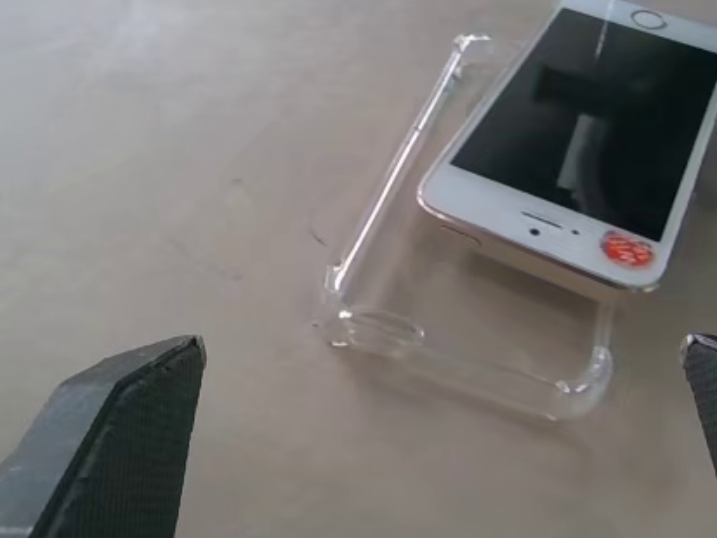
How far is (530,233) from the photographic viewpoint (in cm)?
14.8

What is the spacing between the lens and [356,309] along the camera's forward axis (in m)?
0.15

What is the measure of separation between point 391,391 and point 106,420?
0.261ft

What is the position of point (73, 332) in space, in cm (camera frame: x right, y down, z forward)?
(-6.0, 1.4, 14.6)

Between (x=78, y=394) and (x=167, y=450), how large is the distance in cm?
1.6

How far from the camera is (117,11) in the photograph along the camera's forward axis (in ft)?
0.77

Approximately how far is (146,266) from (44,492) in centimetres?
10.4

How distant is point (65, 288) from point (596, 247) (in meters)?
0.12

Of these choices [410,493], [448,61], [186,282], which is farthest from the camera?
[448,61]

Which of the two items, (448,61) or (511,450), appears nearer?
(511,450)

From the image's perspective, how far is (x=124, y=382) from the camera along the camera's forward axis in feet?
0.25

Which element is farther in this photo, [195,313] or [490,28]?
[490,28]

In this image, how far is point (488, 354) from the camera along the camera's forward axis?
14.9 centimetres

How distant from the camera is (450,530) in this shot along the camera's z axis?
0.12 meters

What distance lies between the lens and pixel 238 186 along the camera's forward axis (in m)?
0.18

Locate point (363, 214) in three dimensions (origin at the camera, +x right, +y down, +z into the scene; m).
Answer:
(0.002, -0.014, 0.177)

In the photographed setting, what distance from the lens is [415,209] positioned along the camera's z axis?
180 millimetres
